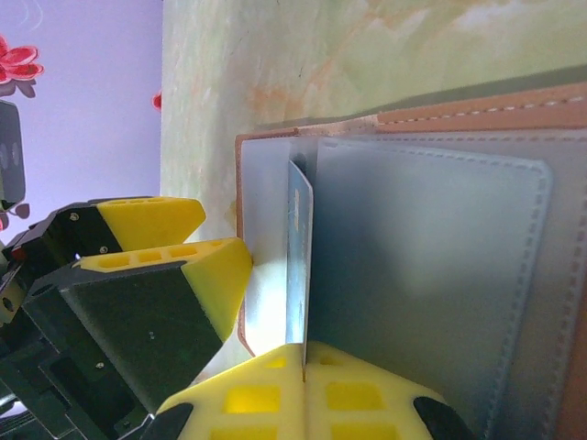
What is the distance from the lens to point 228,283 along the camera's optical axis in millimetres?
137

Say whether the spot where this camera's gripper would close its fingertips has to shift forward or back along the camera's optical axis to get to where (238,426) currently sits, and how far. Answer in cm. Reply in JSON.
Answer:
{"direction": "back", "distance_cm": 3.4}

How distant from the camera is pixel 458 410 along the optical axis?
7.1cm

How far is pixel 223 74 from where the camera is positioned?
227 mm

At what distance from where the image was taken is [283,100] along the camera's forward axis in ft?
0.48

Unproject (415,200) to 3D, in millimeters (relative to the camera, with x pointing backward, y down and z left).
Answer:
(-77, -4, -26)

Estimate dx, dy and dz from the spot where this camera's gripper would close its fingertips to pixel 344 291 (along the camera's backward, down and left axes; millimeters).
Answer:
(-10, -16, -12)

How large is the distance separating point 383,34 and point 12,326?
0.16 m

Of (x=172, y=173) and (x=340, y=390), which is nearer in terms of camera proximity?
(x=340, y=390)

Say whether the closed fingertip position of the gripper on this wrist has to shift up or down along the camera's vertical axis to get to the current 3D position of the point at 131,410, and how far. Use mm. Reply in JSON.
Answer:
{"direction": "down", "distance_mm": 31}

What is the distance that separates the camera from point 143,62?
0.58 meters

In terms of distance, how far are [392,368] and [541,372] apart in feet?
0.12

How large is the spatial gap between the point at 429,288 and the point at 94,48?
2.122 ft

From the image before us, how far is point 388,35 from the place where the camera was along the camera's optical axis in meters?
0.09

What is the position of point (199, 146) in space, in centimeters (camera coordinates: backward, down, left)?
(-29.1, -6.1, 7.9)

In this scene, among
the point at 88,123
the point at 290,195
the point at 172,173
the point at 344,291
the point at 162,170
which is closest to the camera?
the point at 344,291

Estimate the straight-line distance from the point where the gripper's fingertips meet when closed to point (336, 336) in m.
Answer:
0.02

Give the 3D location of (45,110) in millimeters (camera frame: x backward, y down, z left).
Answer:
(-533, -166, 379)

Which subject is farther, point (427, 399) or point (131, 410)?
point (131, 410)

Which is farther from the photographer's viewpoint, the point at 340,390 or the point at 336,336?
the point at 336,336

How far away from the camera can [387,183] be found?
8.5 cm

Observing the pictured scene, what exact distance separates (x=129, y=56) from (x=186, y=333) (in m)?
0.59

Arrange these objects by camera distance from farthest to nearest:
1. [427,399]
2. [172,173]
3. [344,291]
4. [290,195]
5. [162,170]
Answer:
[162,170] → [172,173] → [290,195] → [344,291] → [427,399]

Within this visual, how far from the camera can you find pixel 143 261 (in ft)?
0.42

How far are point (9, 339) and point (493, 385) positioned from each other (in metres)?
0.15

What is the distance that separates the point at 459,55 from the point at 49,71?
0.64 meters

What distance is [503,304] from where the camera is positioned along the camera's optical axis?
6.1 centimetres
